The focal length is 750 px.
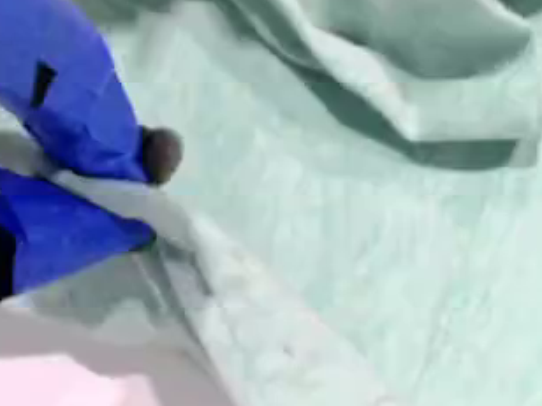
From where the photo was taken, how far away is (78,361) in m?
0.155

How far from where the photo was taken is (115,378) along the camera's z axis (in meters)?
0.150

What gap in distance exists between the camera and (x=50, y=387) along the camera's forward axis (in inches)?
6.17

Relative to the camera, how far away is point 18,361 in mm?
162

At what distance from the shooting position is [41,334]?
161 millimetres

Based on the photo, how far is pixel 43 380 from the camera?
0.158 m
